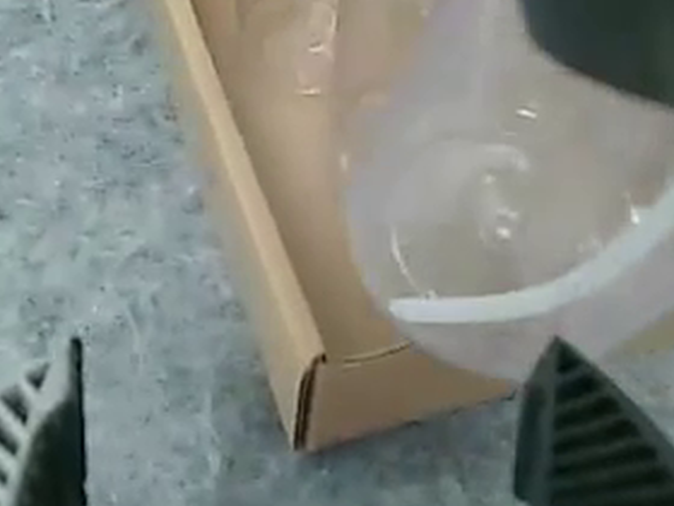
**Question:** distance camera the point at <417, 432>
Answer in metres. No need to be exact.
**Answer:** It's about 0.25 m away.

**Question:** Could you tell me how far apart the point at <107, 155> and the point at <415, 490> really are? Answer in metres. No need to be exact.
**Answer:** Just about 0.11 m.

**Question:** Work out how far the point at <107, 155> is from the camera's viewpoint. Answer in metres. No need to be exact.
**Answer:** Maybe 0.28 m.

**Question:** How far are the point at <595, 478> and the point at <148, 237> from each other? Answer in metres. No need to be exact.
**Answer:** About 0.18 m, straight-line.

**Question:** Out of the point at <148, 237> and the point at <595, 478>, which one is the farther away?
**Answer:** The point at <148, 237> sits farther back.

